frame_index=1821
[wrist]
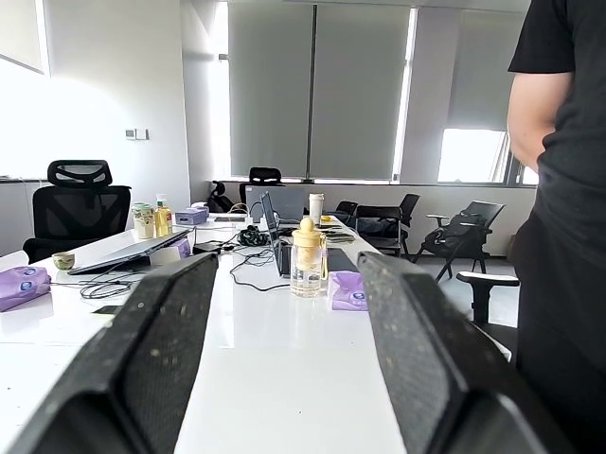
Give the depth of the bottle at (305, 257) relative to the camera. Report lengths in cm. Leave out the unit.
66.3
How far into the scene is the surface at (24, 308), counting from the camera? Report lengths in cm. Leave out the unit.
58.7
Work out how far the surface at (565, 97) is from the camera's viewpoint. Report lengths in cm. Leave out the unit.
46.4
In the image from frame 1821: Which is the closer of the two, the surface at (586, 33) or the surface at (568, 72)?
surface at (586, 33)
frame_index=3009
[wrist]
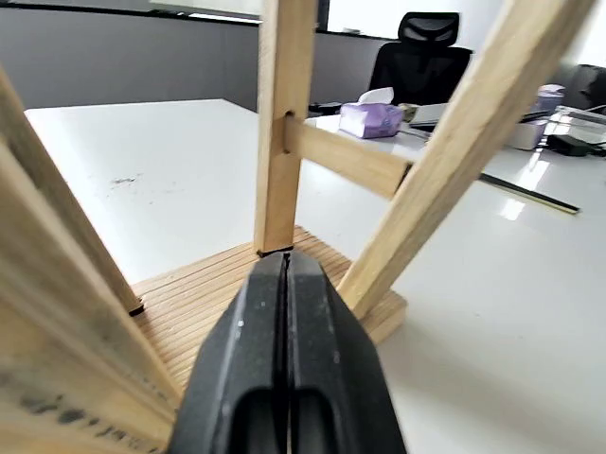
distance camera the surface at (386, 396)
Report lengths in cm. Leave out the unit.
5.7
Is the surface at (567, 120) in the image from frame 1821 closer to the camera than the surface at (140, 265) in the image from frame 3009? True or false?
false
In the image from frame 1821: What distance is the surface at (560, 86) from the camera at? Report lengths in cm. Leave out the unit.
46.5
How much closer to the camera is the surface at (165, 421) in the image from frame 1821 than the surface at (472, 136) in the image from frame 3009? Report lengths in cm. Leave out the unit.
4.7
